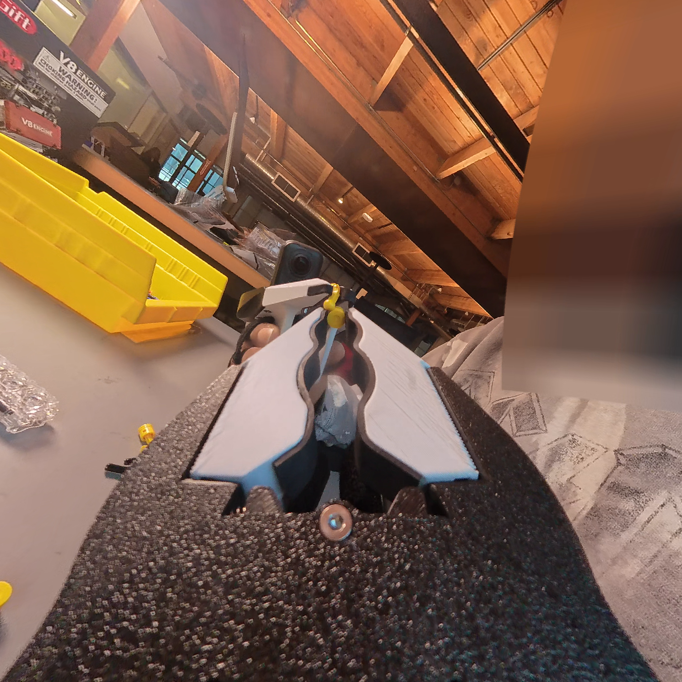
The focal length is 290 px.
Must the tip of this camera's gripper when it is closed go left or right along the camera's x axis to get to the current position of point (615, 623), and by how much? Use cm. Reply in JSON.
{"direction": "right", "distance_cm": 4.2}

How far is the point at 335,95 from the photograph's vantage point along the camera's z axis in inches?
133.70

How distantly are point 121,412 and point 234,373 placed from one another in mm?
205

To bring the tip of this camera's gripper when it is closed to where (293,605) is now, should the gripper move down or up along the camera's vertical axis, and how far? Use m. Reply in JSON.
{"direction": "down", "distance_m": 0.054}

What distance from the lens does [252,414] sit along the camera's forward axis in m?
0.078

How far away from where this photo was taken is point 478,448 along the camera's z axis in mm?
70

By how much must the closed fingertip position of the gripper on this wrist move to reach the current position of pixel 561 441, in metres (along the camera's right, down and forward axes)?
(0.185, 0.099, 0.088)

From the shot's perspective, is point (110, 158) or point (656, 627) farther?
point (110, 158)

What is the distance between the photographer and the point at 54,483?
0.519ft

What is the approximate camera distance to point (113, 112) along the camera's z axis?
12.963 feet

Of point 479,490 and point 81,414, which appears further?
point 81,414

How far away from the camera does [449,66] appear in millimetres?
2302

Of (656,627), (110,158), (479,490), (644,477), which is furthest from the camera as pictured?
(110,158)

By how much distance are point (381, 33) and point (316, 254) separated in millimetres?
3979

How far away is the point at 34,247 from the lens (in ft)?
0.971

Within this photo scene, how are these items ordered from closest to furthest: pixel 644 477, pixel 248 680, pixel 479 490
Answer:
1. pixel 248 680
2. pixel 479 490
3. pixel 644 477

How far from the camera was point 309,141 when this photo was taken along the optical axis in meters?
3.712

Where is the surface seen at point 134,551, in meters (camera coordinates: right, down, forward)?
(-0.037, 0.038, 0.051)

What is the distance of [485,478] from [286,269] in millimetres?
262

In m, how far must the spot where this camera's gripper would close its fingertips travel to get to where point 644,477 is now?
0.231

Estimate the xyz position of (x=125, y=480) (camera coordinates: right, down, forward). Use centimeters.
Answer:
(-4.7, 3.0, 6.2)

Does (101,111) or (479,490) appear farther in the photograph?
(101,111)

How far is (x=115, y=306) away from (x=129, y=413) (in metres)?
0.138

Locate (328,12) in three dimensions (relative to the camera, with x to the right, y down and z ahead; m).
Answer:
(-0.134, -3.493, 3.047)

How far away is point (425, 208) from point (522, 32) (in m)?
2.026

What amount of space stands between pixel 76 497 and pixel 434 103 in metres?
4.344

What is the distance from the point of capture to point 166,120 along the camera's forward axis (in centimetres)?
467.6
